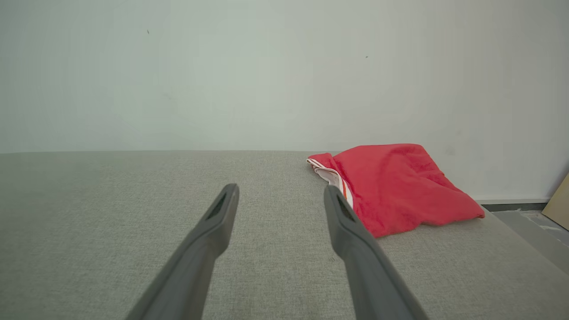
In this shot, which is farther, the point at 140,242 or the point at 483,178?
the point at 483,178

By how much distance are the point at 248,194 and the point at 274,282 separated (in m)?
0.134

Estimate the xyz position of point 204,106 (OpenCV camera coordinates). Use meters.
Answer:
(-0.224, -0.199, 0.616)

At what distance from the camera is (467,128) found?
26.81 inches

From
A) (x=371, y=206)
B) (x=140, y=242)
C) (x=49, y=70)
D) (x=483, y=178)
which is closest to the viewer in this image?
(x=140, y=242)

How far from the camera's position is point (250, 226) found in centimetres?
25.3

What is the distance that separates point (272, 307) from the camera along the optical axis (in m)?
0.180

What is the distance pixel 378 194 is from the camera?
29.2 cm

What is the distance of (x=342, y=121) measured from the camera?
0.652m

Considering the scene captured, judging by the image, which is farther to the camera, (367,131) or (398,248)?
(367,131)

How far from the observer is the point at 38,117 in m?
0.608

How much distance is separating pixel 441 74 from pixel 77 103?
103.3 centimetres

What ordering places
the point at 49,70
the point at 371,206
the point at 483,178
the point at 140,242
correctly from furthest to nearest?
1. the point at 483,178
2. the point at 49,70
3. the point at 371,206
4. the point at 140,242

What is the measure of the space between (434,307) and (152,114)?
0.728 meters

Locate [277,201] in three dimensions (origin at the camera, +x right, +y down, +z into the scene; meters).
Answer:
(-0.009, 0.033, 0.294)

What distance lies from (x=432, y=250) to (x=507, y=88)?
726 millimetres

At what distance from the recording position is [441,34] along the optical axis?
56.4cm

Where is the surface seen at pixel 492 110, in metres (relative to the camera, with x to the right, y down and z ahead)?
(0.650, -0.209, 0.657)

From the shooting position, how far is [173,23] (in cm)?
53.1

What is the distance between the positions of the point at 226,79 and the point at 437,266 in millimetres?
602

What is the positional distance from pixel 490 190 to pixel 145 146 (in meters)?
1.219

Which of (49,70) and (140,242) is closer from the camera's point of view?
(140,242)

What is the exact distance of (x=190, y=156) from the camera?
1.410ft
